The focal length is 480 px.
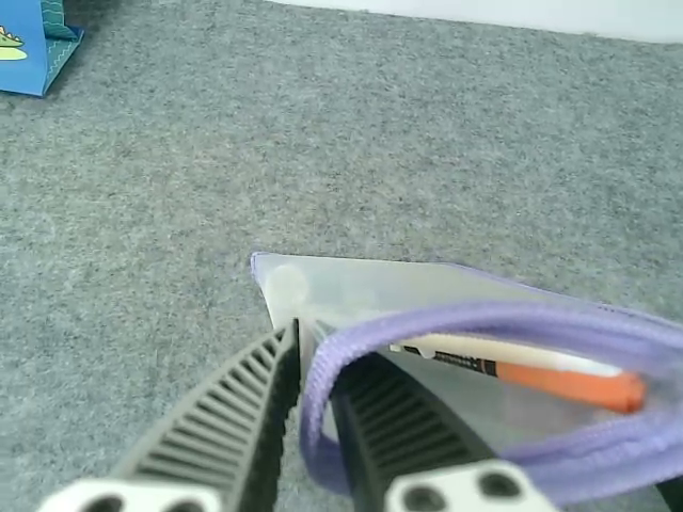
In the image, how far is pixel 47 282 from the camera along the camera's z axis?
0.971ft

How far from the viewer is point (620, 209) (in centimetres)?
36.3

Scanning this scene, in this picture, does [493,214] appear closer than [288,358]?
No

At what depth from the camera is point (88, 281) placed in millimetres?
299

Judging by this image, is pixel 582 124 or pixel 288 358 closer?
pixel 288 358

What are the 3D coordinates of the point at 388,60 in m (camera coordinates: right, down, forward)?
(0.044, -0.171, 0.422)

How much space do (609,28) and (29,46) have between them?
0.500m

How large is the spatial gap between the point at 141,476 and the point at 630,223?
377 mm

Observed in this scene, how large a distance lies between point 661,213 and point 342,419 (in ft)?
1.184

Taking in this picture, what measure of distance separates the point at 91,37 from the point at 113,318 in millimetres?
258

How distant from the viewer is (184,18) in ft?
1.394

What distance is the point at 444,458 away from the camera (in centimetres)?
8.5

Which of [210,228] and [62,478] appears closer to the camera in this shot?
[62,478]

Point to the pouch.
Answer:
[427, 293]

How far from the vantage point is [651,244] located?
349 mm

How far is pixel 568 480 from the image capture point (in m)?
0.107

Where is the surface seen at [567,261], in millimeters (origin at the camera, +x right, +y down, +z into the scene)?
(159, 4, 336)

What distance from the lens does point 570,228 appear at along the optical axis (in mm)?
350
